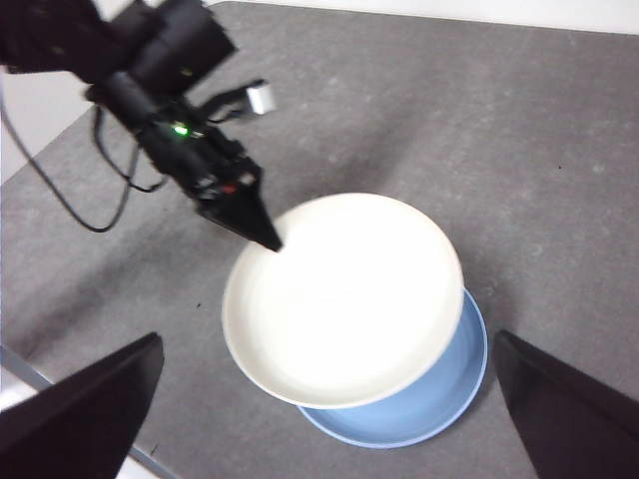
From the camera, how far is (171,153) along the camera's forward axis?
1.109 ft

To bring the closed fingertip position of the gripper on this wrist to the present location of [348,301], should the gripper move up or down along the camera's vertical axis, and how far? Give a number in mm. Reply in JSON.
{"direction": "down", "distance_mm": 25}

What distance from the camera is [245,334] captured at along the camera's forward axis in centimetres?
37.5

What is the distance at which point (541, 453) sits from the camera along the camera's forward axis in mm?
99

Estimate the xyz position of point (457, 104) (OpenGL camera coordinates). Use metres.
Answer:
(0.183, 0.188, -0.634)

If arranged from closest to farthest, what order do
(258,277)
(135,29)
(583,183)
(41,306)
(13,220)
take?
(135,29) < (258,277) < (583,183) < (41,306) < (13,220)

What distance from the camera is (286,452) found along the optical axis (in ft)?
1.368

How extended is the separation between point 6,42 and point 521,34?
0.674 metres

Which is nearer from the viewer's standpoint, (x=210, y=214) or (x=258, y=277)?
(x=210, y=214)

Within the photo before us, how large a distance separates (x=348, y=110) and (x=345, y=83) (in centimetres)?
6.6

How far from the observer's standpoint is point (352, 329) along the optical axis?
36.9cm

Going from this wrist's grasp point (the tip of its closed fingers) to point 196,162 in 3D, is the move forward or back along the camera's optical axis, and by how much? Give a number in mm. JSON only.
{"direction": "forward", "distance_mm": 217}

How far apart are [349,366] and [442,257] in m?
0.113

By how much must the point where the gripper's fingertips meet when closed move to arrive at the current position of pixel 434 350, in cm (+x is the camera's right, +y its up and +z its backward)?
(7.7, -5.3, -20.5)

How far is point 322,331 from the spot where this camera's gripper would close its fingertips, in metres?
0.255

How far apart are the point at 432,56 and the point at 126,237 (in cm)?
53.1

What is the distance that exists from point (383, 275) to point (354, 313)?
0.132 ft

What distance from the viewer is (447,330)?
12.99 inches

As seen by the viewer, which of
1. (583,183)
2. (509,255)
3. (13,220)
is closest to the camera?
(509,255)

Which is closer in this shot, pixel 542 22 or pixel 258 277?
pixel 258 277

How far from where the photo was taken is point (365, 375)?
0.343 m

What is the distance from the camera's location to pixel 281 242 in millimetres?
406

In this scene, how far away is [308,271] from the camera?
1.311 feet

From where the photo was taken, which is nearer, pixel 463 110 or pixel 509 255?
pixel 509 255

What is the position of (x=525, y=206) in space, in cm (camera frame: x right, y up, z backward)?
(22.6, 3.7, -51.5)

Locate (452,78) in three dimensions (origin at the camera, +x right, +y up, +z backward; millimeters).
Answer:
(185, 236, -667)

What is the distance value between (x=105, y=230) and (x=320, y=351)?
407 mm
